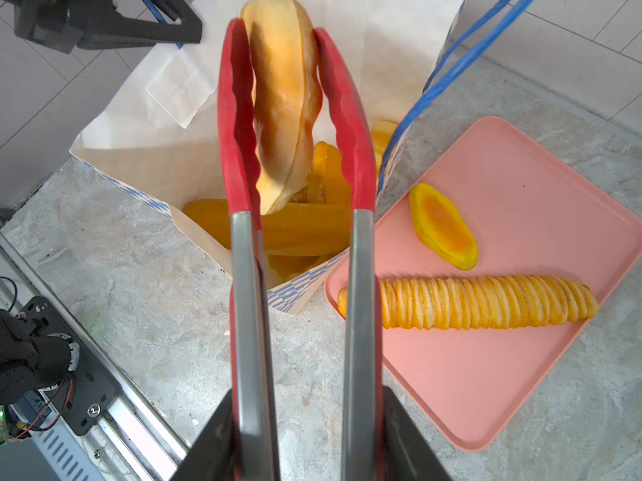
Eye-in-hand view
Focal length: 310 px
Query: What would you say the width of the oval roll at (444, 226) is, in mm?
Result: 62 mm
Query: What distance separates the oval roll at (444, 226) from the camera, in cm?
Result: 40.3 cm
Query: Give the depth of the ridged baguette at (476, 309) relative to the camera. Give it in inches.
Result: 15.0 in
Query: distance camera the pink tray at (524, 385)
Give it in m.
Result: 0.379 m
